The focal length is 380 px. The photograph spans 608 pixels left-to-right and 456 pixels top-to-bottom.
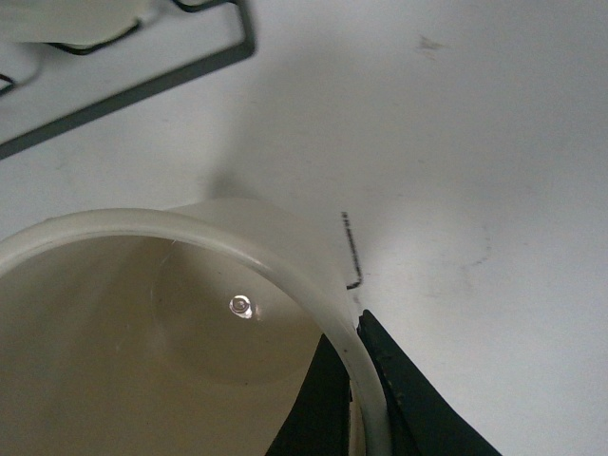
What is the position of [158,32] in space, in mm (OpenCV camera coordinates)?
(-75, -102, 191)

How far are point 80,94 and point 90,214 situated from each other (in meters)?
0.179

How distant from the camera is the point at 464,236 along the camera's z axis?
165mm

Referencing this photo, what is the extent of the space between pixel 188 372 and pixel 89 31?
13.1cm

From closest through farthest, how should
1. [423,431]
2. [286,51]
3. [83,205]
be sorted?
[423,431], [286,51], [83,205]

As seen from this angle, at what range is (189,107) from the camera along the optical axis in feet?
0.634

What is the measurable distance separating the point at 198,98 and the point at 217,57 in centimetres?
2.2

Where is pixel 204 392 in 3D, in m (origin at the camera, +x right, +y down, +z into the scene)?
(-0.041, 0.065, 0.153)

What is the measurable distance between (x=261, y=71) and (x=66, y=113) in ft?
0.381

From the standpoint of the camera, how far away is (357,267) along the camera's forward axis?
178 millimetres

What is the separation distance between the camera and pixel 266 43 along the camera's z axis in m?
0.180

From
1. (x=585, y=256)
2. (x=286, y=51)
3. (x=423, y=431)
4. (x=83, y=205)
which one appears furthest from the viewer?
(x=83, y=205)

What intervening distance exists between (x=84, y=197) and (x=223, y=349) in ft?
0.413

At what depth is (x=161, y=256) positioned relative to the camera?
15.9 centimetres

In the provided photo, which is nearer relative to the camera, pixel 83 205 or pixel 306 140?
pixel 306 140

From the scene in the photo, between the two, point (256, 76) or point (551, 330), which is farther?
point (256, 76)

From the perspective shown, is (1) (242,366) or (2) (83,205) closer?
(1) (242,366)

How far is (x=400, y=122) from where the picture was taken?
168mm

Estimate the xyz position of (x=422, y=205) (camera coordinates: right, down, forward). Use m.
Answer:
(0.052, -0.012, 0.168)

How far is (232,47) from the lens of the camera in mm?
182

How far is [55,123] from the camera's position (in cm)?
21.2

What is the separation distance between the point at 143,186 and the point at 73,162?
4.9cm

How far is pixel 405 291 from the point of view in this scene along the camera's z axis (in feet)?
0.568
